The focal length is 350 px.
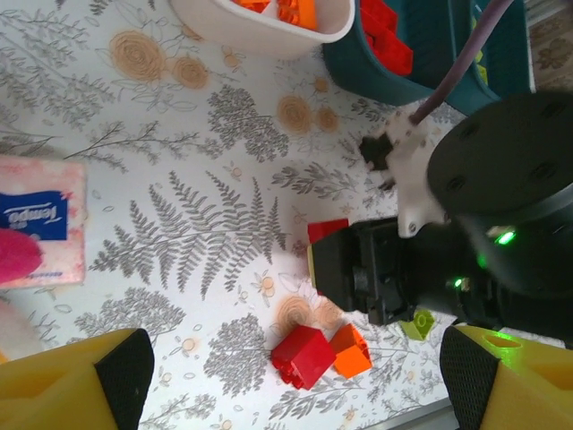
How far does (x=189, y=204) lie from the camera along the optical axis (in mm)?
275

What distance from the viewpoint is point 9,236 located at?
170 millimetres

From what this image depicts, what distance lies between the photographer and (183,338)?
0.854 feet

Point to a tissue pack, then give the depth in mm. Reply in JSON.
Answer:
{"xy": [40, 220], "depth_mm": 196}

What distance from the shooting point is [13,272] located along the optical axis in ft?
0.553

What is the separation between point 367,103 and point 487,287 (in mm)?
283

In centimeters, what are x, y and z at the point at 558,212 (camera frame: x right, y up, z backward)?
(8.4, 0.1, -10.8)

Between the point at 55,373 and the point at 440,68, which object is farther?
the point at 440,68

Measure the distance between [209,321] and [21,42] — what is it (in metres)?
0.231

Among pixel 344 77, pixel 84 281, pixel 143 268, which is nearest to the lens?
pixel 84 281

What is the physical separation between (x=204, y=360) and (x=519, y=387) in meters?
0.244

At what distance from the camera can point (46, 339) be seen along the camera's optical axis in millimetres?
214

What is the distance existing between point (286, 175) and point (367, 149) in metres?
0.112

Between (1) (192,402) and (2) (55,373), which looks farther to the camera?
(1) (192,402)

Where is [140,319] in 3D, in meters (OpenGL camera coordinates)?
(-0.106, -0.073, -0.245)

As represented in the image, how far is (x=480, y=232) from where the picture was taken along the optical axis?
0.413ft

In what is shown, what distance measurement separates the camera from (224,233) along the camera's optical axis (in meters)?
0.289

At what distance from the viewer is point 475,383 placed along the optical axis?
0.077 meters
